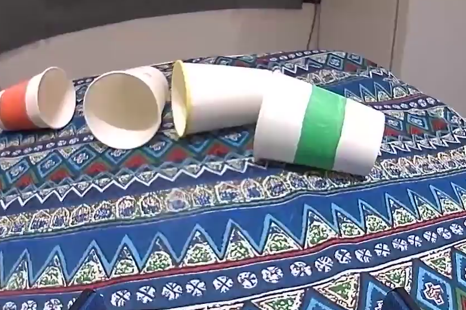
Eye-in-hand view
the green-banded cup width, estimated: 57 millimeters
